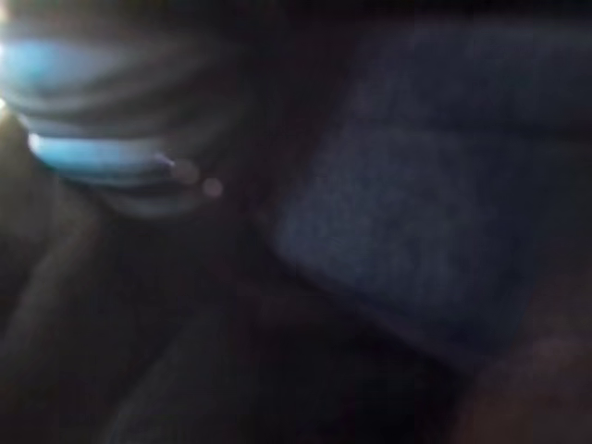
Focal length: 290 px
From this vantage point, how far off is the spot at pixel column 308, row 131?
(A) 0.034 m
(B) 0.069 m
B
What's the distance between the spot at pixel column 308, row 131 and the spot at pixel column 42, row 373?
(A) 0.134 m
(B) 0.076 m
B
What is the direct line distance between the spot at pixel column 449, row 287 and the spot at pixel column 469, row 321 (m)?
0.009 m
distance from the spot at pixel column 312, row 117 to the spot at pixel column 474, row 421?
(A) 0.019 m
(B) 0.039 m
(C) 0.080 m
C
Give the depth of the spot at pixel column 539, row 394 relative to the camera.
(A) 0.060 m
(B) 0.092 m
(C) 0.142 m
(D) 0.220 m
A
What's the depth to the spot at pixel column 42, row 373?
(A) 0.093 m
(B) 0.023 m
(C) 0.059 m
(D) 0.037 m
C
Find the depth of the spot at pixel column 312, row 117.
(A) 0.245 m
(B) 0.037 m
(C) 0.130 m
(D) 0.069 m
D
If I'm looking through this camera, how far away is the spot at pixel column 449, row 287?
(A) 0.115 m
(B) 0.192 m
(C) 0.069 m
C
